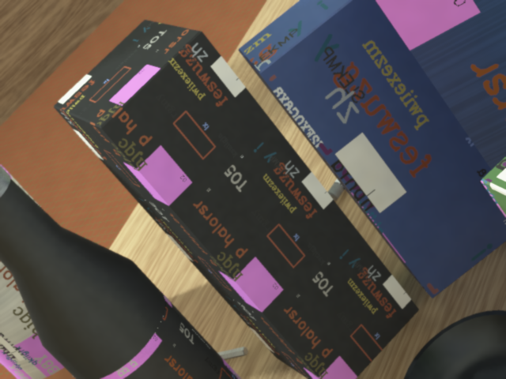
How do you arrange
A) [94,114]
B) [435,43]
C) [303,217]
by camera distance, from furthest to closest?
[303,217] > [94,114] > [435,43]

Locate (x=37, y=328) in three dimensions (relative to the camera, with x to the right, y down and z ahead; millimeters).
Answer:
(-103, 67, 590)

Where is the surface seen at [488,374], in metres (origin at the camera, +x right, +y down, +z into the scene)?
(0.115, 0.091, 0.603)

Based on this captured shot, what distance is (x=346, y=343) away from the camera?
2.159 ft

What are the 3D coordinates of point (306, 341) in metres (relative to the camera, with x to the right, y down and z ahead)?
(0.028, 0.080, 0.646)

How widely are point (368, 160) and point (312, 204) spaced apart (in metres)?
0.037

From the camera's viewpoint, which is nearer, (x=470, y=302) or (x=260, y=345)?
(x=470, y=302)

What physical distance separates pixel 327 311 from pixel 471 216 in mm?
94

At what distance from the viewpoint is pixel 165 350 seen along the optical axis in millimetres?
596

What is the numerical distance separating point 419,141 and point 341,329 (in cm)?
10.8

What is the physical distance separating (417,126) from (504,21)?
0.472ft

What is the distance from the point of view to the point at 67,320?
1.890 ft

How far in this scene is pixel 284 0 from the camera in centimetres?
111.2

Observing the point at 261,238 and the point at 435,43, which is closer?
the point at 435,43

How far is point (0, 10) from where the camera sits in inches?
170.26

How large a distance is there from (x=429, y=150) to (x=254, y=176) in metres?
0.096

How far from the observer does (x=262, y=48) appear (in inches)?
24.32

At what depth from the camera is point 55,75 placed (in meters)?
4.417

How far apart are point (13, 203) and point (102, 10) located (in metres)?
4.053

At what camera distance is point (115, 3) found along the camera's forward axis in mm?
4561

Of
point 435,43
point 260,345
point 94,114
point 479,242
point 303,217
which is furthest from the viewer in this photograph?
point 260,345

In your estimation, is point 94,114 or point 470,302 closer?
point 94,114

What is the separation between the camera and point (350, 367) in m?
0.662
